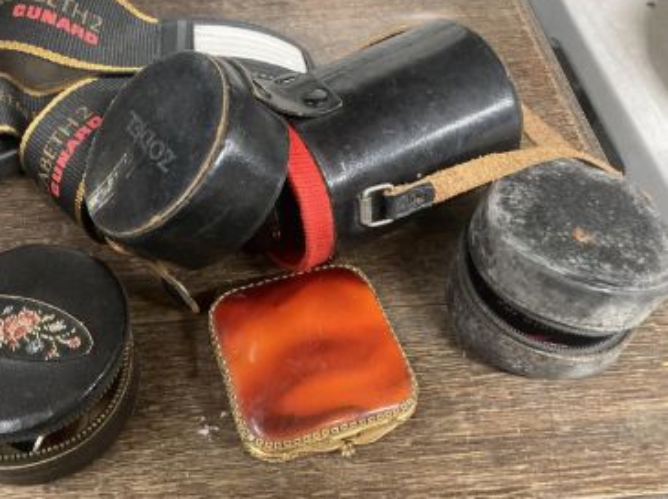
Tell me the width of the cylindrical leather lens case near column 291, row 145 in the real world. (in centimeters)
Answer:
8.9
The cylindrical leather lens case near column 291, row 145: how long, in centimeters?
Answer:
20.1
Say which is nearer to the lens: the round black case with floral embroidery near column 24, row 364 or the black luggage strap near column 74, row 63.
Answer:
round black case with floral embroidery
